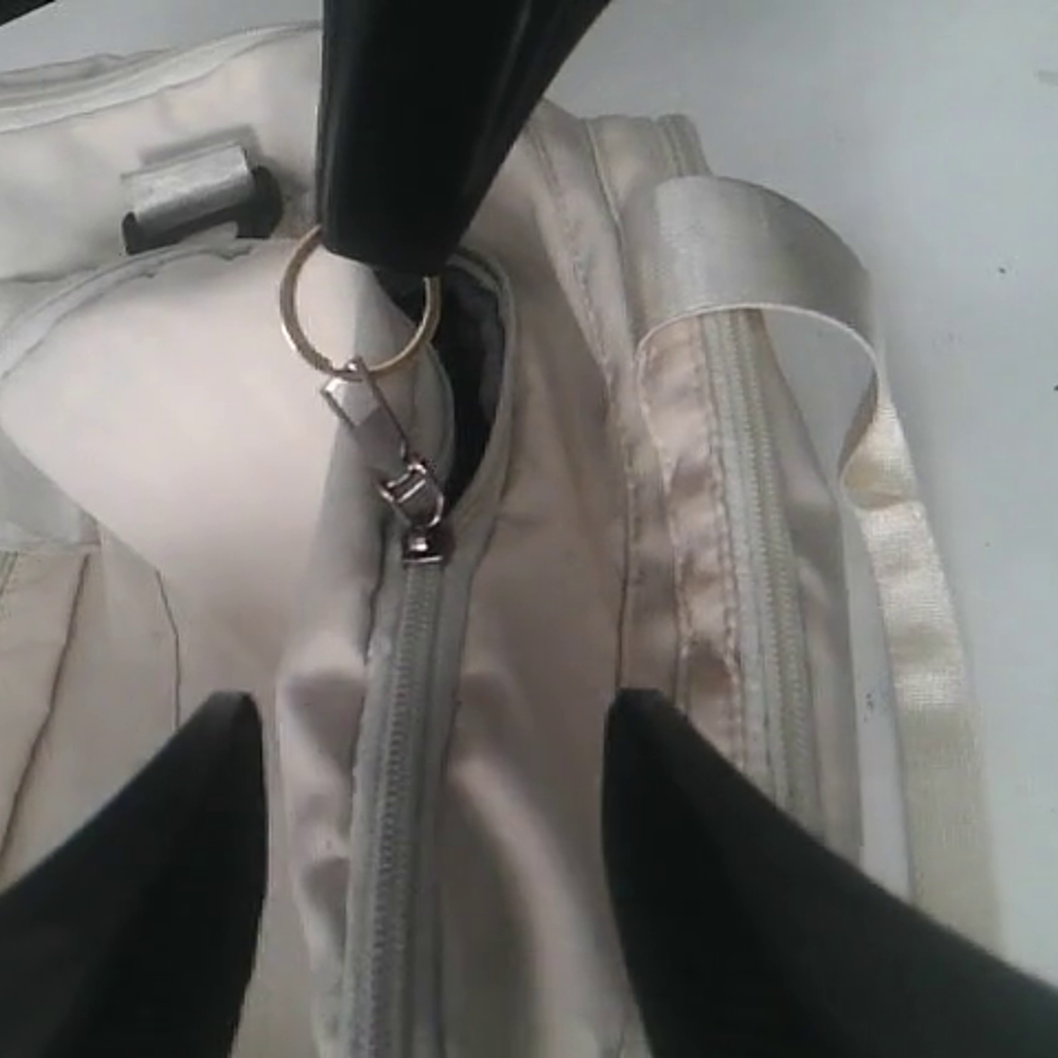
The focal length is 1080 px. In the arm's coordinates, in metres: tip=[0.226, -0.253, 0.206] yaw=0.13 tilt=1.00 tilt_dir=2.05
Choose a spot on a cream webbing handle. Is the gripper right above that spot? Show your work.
Cream webbing handle: at (750, 254)
Where the gripper would land: (791, 980)
Gap right in the picture ~ 0.037 m, ignoring height (the point only appears left of the landing spot because of the viewpoint)
Gap up in the picture ~ 0.122 m
Picture right, in the arm's axes = (cos(yaw), sin(yaw)) = (cos(0.13), sin(0.13)) = (0.992, 0.130)
Picture up, in the arm's axes = (-sin(yaw), cos(yaw)) = (-0.130, 0.992)
Move = gap right * picture right + gap up * picture up = 0.037 * (0.992, 0.130) + 0.122 * (-0.130, 0.992) = (0.021, 0.126) m
Goal = tip + move = (0.226, -0.253) + (0.021, 0.126) = (0.247, -0.127) m
Distance to move = sqrt(0.021**2 + 0.126**2) = 0.128 m
Lined up (within 0.02 m)? 0.128 >= 0.02, so no
